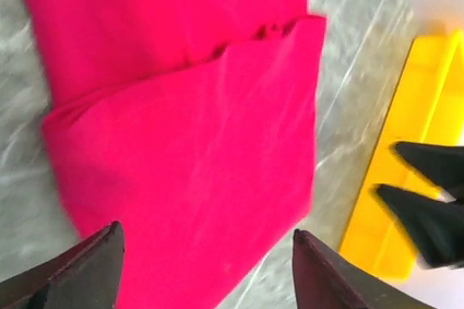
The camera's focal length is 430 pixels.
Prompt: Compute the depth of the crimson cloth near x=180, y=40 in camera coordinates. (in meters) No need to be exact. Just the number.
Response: 0.27

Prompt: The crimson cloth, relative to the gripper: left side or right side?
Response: left

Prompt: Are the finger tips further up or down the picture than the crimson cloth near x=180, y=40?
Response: down

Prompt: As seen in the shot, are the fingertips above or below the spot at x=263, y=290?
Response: above

